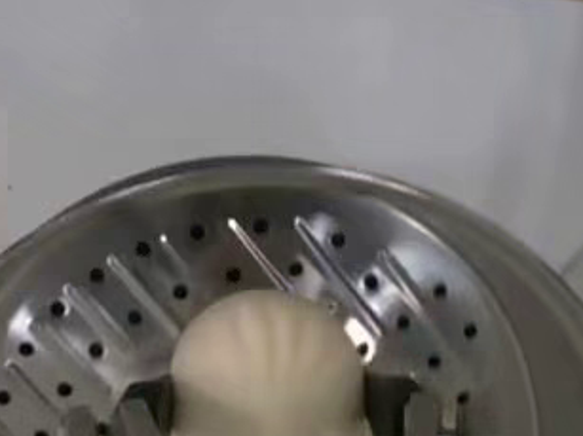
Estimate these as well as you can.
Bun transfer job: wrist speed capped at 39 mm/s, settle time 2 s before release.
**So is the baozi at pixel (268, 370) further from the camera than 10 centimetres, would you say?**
yes

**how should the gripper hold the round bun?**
Gently, so it doesn't get squashed.

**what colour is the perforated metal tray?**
Silver-grey.

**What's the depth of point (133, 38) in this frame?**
40.0 centimetres

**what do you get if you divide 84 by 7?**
84 divided by 7 is 12.

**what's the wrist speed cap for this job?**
The wrist speed is capped at 39 mm/s.

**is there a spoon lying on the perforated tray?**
No, no spoon there.

